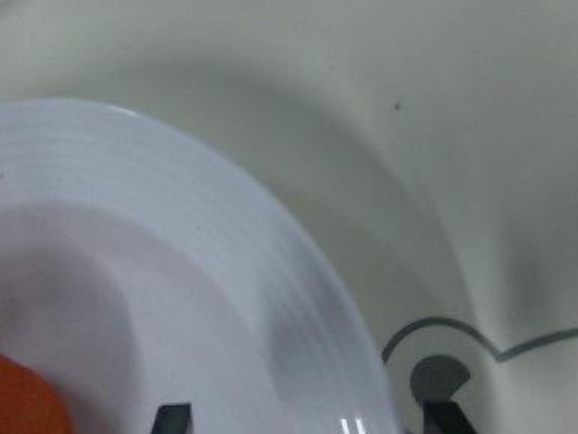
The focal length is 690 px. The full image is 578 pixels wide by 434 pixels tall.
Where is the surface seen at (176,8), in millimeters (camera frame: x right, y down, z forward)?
(-36, -66, 217)

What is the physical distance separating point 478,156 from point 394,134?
0.076ft

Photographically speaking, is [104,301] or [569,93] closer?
[569,93]

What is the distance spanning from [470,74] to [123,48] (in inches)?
4.41

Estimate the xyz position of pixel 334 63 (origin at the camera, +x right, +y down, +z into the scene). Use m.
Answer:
(0.013, -0.044, 0.198)

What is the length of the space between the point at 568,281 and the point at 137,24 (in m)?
0.150

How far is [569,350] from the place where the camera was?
0.578 feet

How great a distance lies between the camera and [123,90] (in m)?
0.226

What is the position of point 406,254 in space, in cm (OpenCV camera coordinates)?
(3.2, 1.0, 19.1)

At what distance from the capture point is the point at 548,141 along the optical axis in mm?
177

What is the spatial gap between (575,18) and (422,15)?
0.125 feet

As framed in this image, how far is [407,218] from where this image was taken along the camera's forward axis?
19.1cm

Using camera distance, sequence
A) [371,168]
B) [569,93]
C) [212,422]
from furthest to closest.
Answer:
[212,422], [371,168], [569,93]

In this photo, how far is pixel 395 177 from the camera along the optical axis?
192 millimetres

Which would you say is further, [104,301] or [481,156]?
[104,301]

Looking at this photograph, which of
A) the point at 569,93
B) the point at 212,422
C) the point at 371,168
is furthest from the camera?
the point at 212,422

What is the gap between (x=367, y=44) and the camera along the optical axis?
19.4 centimetres

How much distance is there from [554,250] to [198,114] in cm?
11.0

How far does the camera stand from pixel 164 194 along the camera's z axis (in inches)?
7.87

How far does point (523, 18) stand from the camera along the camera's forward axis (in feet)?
0.583

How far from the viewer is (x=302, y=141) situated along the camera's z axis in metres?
0.202

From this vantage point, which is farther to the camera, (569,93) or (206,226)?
(206,226)

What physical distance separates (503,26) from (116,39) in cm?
12.2
